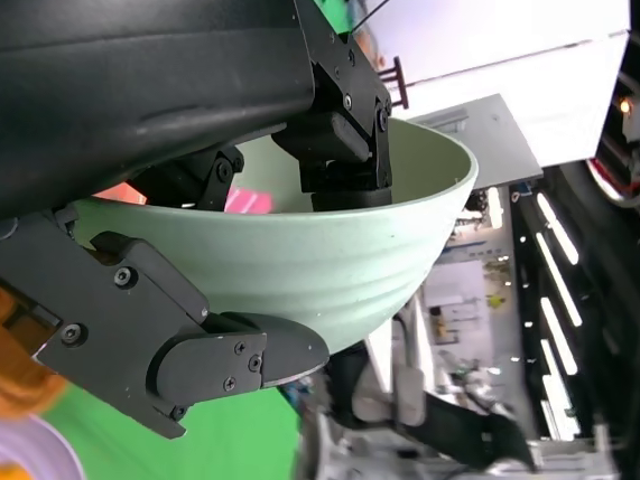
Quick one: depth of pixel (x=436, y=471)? Approx. 240.9 centimetres.
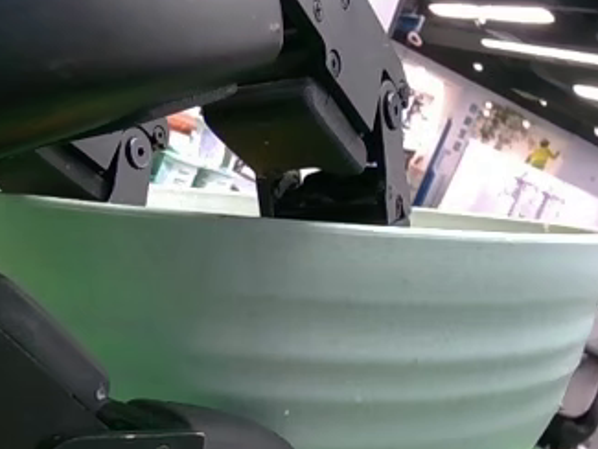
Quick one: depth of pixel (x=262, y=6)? Approx. 7.4 centimetres.
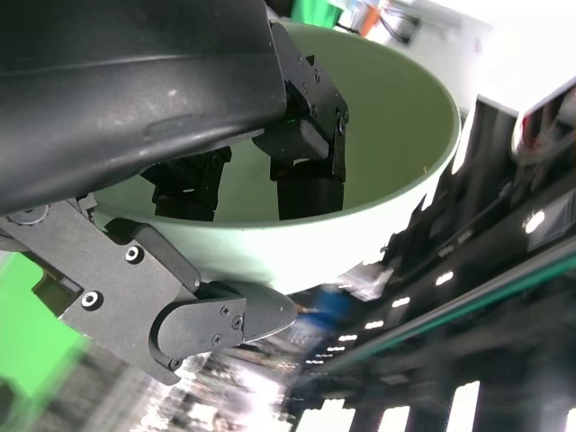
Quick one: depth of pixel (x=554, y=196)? Approx. 386.0 centimetres.
